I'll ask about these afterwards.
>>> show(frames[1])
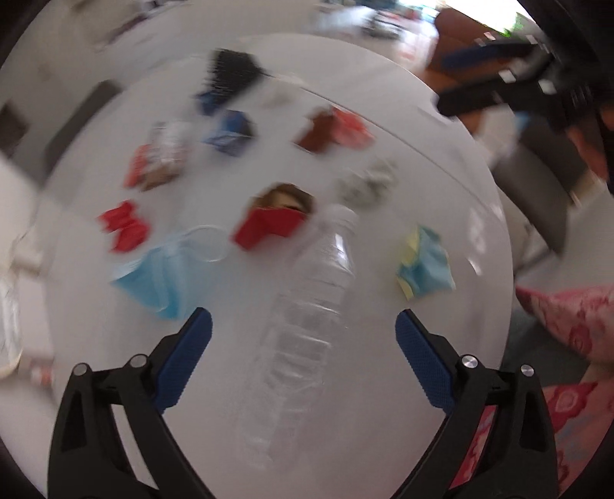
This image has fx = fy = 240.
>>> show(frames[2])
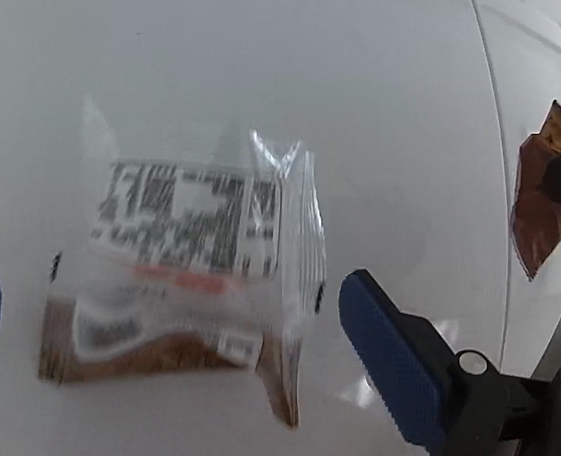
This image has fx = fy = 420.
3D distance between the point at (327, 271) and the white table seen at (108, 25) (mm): 142
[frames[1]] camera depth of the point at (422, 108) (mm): 299
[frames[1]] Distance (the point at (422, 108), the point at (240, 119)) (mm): 287
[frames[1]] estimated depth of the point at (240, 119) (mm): 266
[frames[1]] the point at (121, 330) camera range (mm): 230
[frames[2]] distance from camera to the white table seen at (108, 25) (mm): 152
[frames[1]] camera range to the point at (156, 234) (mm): 272
